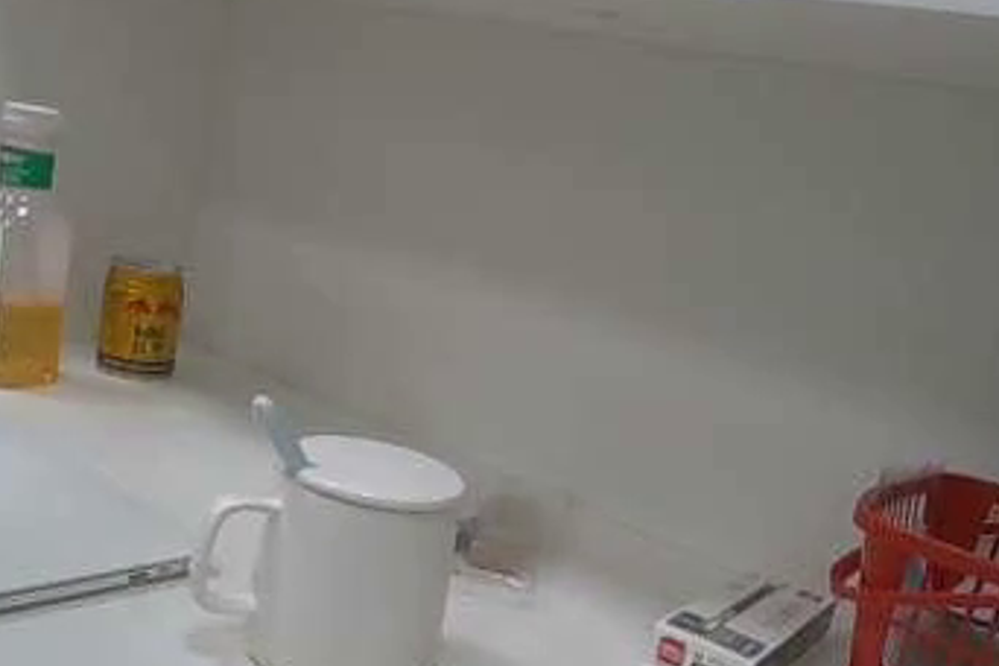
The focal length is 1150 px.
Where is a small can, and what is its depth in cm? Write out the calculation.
Location: (144, 293)
Edges: (132, 376), (149, 260)
Apparent size = √((149 - 132)² + (376 - 260)²) = 117 px
Real size ≈ 9.5 cm
Depth = focal length × real size / apparent size = 1150 × 9.5 / 117 = 93.4 cm
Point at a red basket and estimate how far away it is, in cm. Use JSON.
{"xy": [956, 576], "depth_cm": 51.6}
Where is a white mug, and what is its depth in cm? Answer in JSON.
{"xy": [346, 606], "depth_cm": 49.7}
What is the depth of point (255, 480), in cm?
75.9
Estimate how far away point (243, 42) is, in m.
1.01
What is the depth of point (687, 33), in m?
0.66
